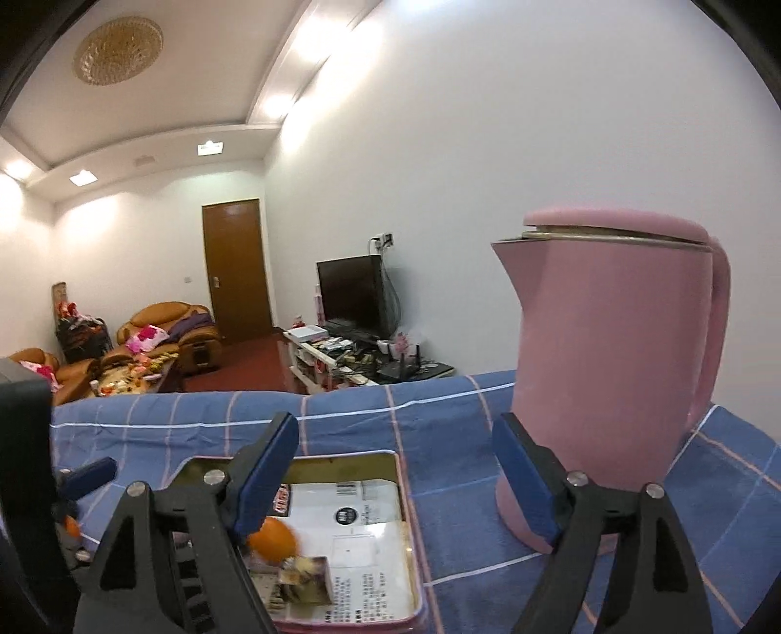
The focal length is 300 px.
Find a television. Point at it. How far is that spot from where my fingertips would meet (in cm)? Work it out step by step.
Where the fingertips would meet: pixel (396, 418), depth ≈ 12.9 cm
Television: pixel (351, 283), depth ≈ 171.1 cm
Ahead = object depth − fingertip depth = 171.1 − 12.9 = 158.2 cm
Right of the fingertips ≈ -24.7 cm
Down from the fingertips ≈ -34.2 cm
Total distance = √(ahead² + right² + down²) = √(158.2² + (-24.7)² + (-34.2)²) = 163.7 cm
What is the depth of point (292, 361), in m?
2.48
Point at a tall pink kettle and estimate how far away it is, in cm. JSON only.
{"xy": [625, 296], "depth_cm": 9.5}
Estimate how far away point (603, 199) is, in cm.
66.1
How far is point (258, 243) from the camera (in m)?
3.96
